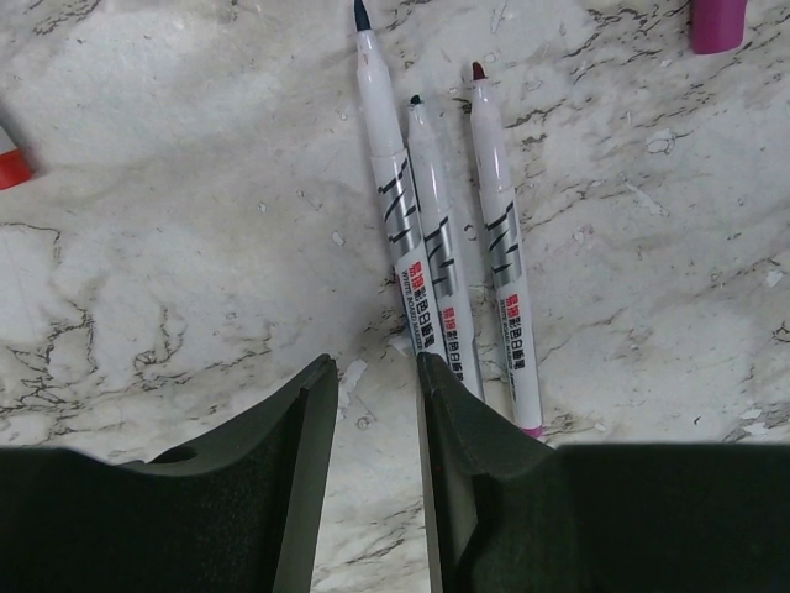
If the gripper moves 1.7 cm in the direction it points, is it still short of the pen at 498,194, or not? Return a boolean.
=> True
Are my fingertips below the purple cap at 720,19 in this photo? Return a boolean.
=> True
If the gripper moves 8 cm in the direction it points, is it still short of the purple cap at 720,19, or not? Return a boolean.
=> False
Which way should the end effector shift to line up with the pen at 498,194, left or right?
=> right
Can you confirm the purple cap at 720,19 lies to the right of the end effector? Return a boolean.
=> True
